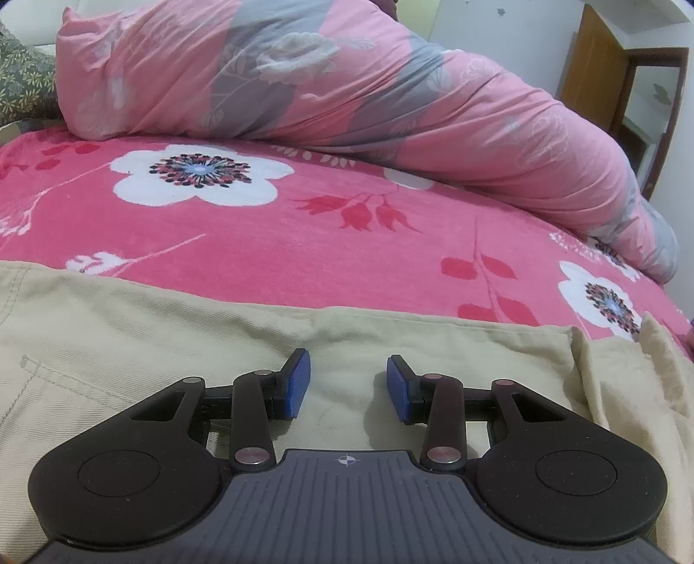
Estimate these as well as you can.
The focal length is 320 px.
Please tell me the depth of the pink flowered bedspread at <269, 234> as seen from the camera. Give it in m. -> Depth: 0.268 metres.
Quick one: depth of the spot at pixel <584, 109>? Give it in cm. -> Maybe 156.9 centimetres.
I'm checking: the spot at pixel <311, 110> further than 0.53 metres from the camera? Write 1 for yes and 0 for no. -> 0
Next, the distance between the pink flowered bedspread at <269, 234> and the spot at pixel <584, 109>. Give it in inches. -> That's roughly 97.0 inches.
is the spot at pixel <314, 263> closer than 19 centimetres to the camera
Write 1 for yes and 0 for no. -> 0
